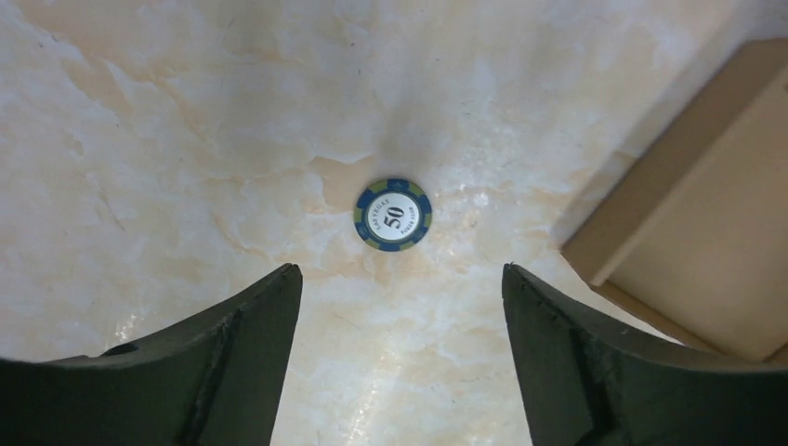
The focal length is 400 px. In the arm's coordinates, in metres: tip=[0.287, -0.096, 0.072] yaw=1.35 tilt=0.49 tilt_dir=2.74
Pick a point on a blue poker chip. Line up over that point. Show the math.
Blue poker chip: at (394, 215)
Where the gripper would land: (389, 216)
Offset right in the image ≈ 0.003 m
Offset up in the image ≈ 0.001 m
Image right, in the arm's axes = (cos(yaw), sin(yaw)) = (cos(1.35), sin(1.35)) = (0.219, 0.976)
Image up, in the arm's axes = (-sin(yaw), cos(yaw)) = (-0.976, 0.219)
Move = offset right × image right + offset up × image up = 0.003 × (0.219, 0.976) + 0.001 × (-0.976, 0.219) = (0.000, 0.003) m
New position = tip + move = (0.287, -0.096) + (0.000, 0.003) = (0.287, -0.093) m
Distance to move = √(0.000² + 0.003²) = 0.003 m
Lined up before the move (within 0.02 m)? 0.003 < 0.02, so yes
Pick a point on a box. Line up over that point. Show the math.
Box: at (706, 242)
Where the gripper would land: (389, 216)
Offset right in the image ≈ 0.187 m
Offset up in the image ≈ -0.023 m
Image right, in the arm's axes = (cos(yaw), sin(yaw)) = (cos(1.35), sin(1.35)) = (0.219, 0.976)
Image up, in the arm's axes = (-sin(yaw), cos(yaw)) = (-0.976, 0.219)
Move = offset right × image right + offset up × image up = 0.187 × (0.219, 0.976) + (-0.023) × (-0.976, 0.219) = (0.063, 0.177) m
New position = tip + move = (0.287, -0.096) + (0.063, 0.177) = (0.350, 0.081) m
Distance to move = √(0.063² + 0.177²) = 0.188 m
Lined up before the move (within 0.02 m)? 0.188 ≥ 0.02, so no
